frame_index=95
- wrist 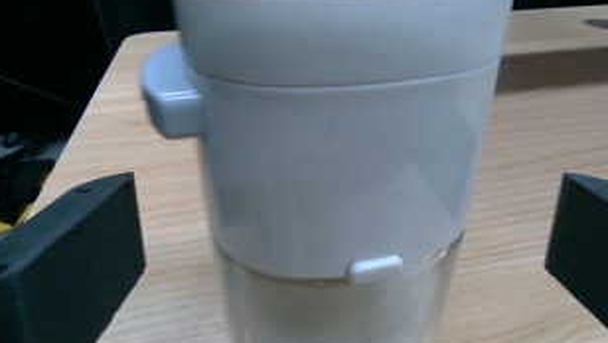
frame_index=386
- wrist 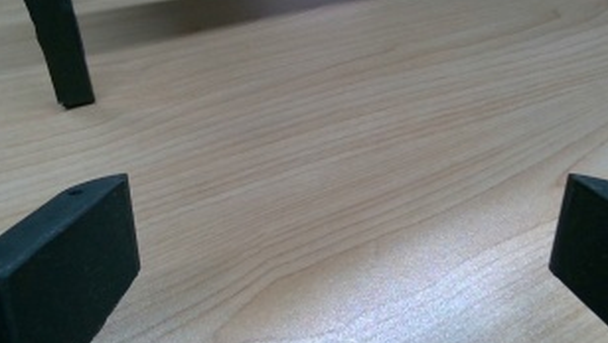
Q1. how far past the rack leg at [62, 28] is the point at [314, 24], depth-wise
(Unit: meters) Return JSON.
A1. {"result_m": 0.129}

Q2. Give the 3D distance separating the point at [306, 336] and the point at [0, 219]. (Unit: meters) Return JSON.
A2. {"result_m": 0.155}

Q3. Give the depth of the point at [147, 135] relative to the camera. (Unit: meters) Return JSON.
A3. {"result_m": 0.251}

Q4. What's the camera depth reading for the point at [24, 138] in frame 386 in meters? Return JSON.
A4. {"result_m": 0.252}

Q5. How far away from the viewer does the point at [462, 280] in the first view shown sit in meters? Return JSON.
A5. {"result_m": 0.199}

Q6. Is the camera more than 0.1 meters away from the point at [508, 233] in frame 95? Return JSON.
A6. {"result": true}

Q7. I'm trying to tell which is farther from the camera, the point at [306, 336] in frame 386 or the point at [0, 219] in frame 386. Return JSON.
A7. {"result": "point at [0, 219] in frame 386"}

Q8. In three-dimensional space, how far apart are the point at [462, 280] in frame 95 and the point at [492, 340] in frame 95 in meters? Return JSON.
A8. {"result_m": 0.031}

